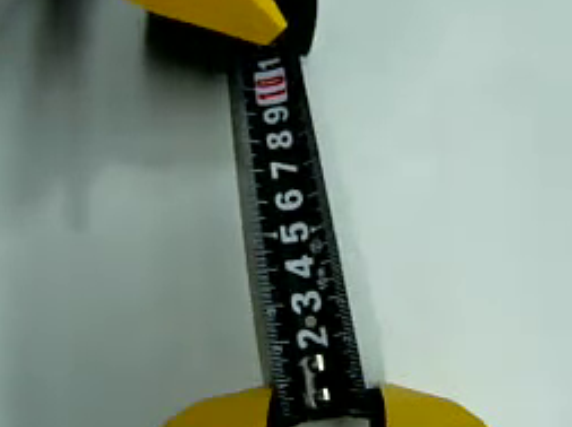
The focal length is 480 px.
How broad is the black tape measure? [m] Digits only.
0.022

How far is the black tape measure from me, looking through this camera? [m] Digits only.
0.117

